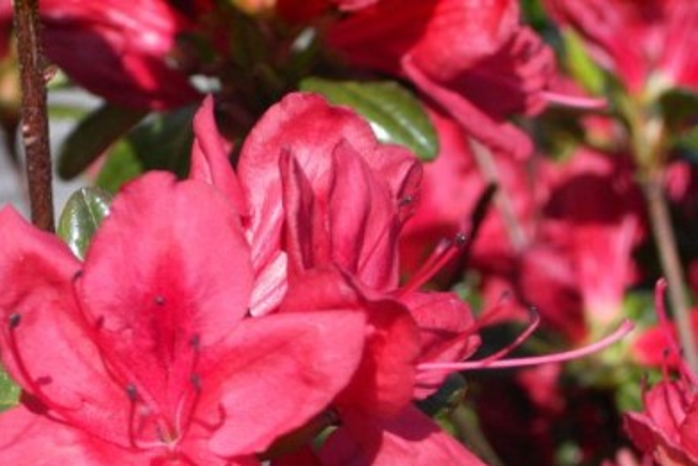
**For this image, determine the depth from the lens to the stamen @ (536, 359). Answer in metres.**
0.30 meters

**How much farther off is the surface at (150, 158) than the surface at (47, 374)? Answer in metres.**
0.13 meters

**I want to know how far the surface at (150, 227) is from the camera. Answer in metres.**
0.28 meters

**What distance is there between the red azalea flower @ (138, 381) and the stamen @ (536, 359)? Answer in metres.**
0.05 meters

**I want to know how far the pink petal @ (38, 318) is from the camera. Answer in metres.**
0.28 meters

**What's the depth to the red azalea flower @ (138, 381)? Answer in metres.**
0.29 meters

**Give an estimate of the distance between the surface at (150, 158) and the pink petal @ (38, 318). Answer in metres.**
0.13 meters

